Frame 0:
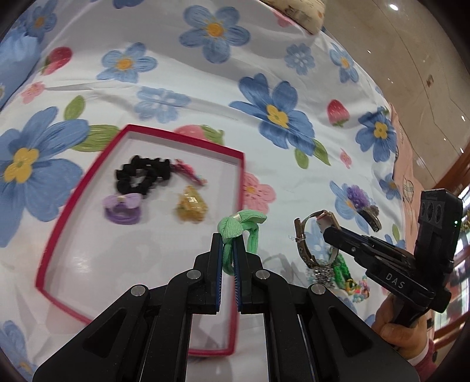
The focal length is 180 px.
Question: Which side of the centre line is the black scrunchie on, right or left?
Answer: left

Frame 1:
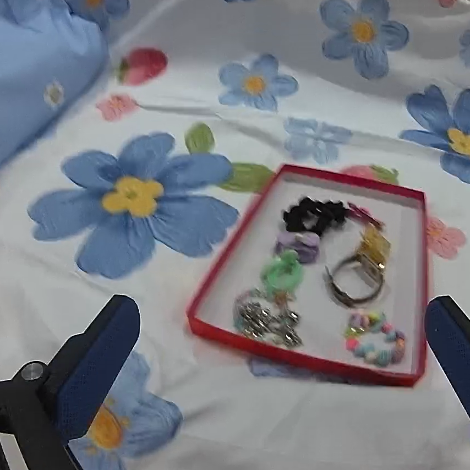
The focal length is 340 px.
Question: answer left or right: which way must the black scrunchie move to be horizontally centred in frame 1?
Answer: left

